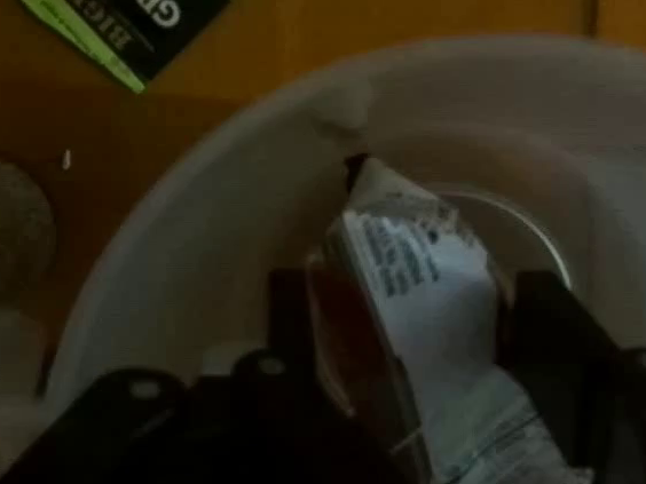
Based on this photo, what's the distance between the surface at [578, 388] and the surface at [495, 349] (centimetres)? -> 2.4 centimetres
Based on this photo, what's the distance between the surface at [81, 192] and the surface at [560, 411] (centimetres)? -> 13.9 centimetres
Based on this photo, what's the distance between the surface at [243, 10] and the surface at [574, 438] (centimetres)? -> 13.4 centimetres
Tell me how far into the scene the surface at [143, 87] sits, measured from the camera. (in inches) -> 8.6 inches
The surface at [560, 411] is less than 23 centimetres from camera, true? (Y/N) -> Y
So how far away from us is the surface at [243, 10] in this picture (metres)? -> 0.216 metres
